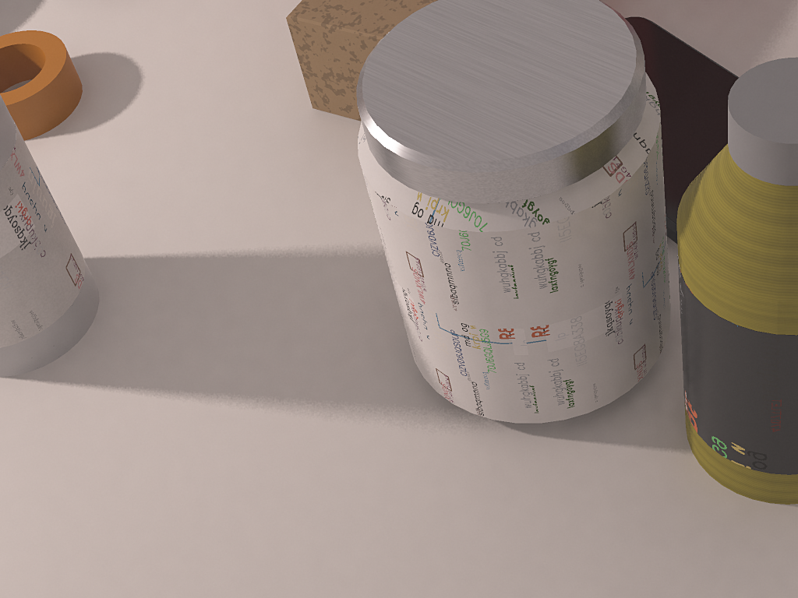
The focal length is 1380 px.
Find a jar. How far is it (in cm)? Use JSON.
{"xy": [520, 202], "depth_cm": 35.4}
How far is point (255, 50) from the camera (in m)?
0.577
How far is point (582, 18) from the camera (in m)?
0.375
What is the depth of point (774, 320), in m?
0.332
